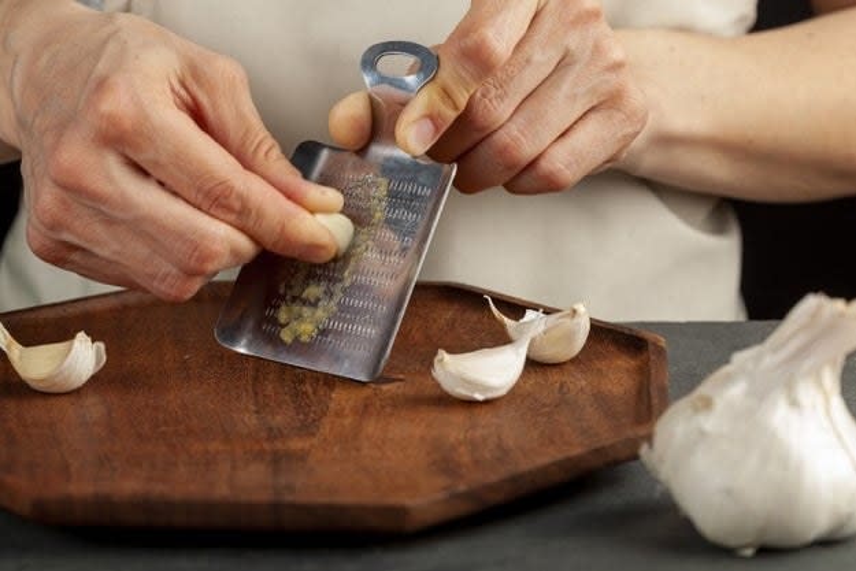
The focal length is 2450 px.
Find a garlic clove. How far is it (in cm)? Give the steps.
Pixel: (484, 369)
Endpoints: (440, 385), (540, 330)
Size in the image = √((540 − 440)² + (385 − 330)²) = 114 px
Real size ≈ 4.0 cm
Distance from the camera = focal length × real size / size in the image = 2450 × 4.0 / 114 = 86.0 cm
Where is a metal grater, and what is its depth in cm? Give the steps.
Pixel: (374, 258)
Endpoints: (295, 364), (434, 55)
Size in the image = √((434 − 295)² + (364 − 55)²) = 339 px
Real size ≈ 12.5 cm
Distance from the camera = focal length × real size / size in the image = 2450 × 12.5 / 339 = 90.3 cm
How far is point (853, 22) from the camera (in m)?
1.086
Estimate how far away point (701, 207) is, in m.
1.098
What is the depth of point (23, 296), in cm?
115.3
